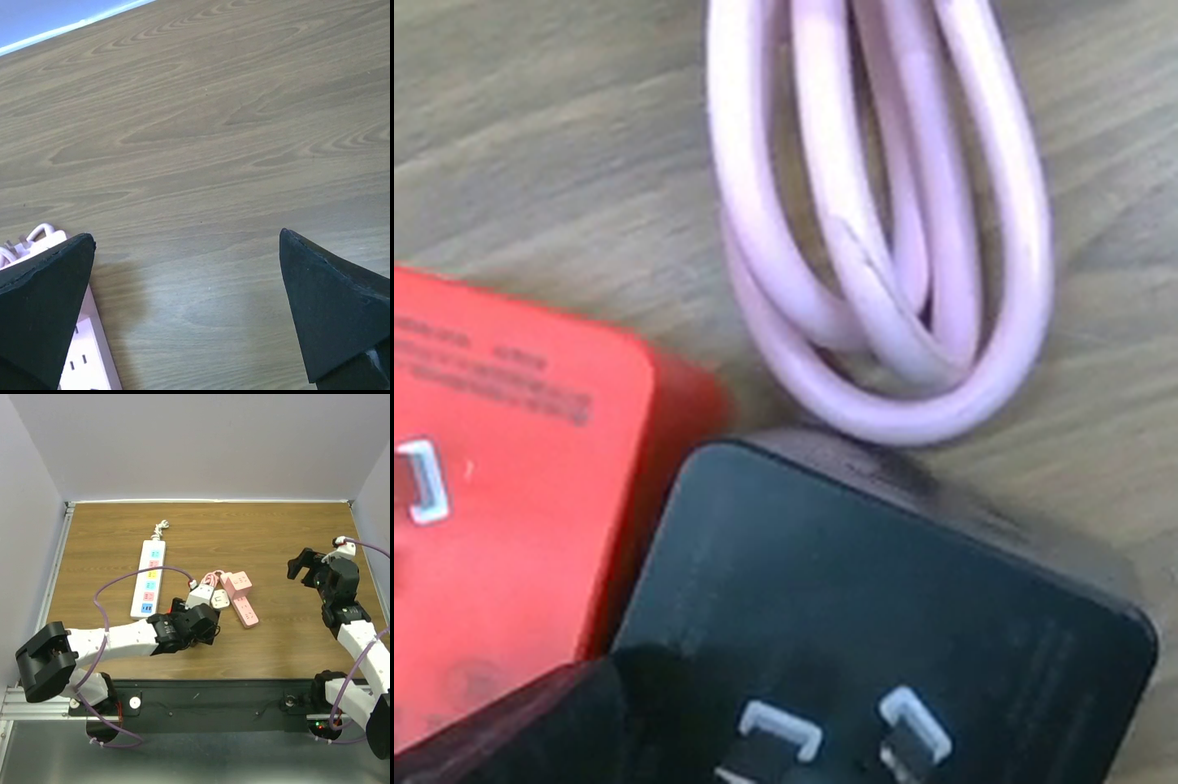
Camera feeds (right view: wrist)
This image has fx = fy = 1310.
The straight-line distance between the black plug located at column 879, row 782 and the point at column 575, row 759 is 3.2 centimeters.
The distance from the camera to the black plug located at column 879, row 782 is 14.2 centimeters.
Along the camera's viewing axis, the point at column 1105, row 445 is 20.3 centimeters out.
Along the optical axis, the point at column 1049, row 424 lies beyond the point at column 1040, row 545 by 4.3 centimeters.
The distance from the camera to the point at column 575, row 759 is 13.7 centimeters.
From the viewpoint of this photo, the point at column 753, row 778 is 14.4 centimeters away.
In this image, the depth of the point at column 1069, row 34 is roughly 20.5 centimeters.
The distance between the lens and the point at column 518, row 411 is 15.1 centimeters.
